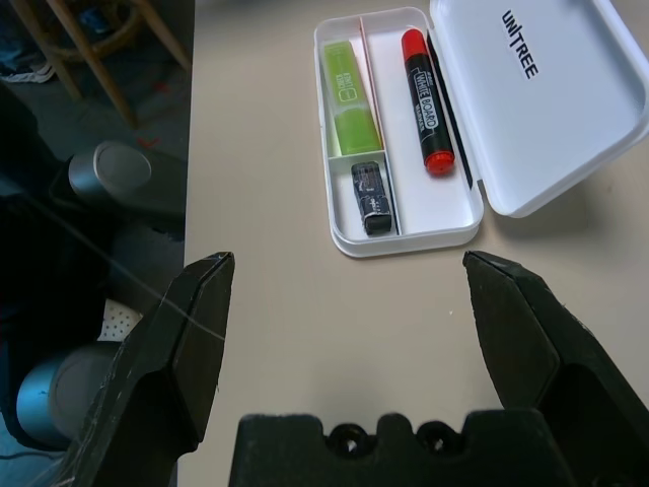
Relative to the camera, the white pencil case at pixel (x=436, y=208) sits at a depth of 23.4 cm.
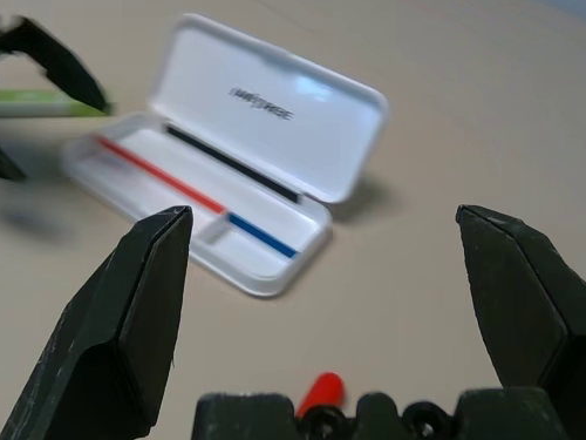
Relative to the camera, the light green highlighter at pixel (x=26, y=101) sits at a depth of 37.5 cm.
